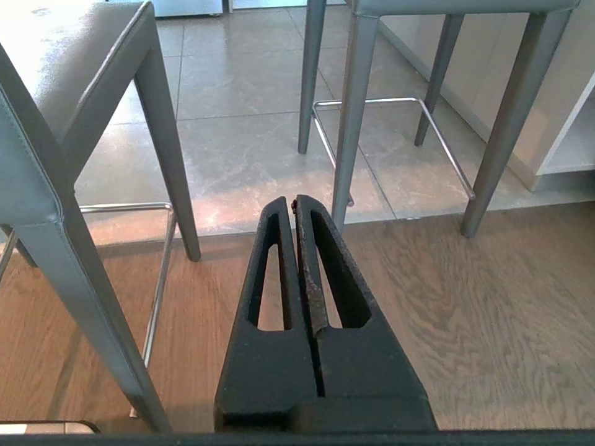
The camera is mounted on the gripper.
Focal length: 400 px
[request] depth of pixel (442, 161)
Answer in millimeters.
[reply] 1332mm
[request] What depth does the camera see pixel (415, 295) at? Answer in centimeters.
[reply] 94cm
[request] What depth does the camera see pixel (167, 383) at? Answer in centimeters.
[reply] 76cm
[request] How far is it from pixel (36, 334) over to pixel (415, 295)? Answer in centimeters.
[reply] 85cm
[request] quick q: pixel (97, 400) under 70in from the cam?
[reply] Yes
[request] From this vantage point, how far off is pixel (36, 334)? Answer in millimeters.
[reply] 812mm
